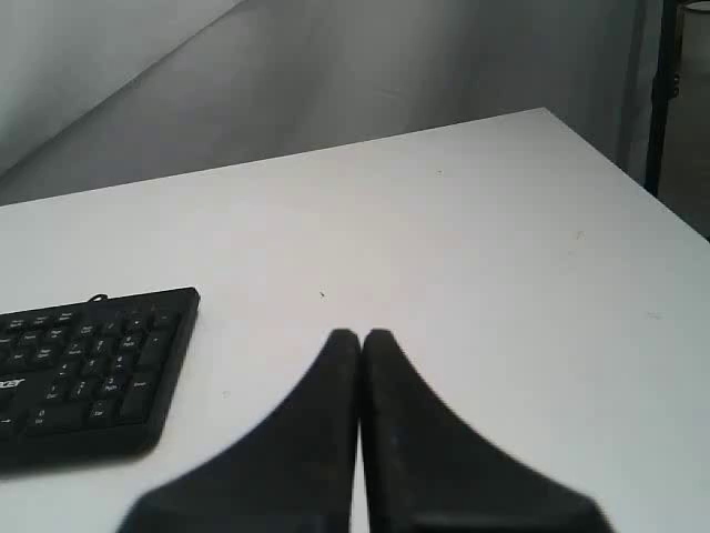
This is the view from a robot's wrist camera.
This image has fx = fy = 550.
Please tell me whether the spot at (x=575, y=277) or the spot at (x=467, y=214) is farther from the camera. The spot at (x=467, y=214).
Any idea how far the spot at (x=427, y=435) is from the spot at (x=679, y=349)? 32.5 cm.
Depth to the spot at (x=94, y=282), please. 48.4 cm.
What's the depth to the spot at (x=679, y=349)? 33.5 cm.
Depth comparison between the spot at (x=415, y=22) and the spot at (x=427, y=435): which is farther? The spot at (x=415, y=22).
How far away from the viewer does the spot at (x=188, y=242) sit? 52.0 cm.
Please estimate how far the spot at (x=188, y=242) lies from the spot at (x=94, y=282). 8.6 cm.
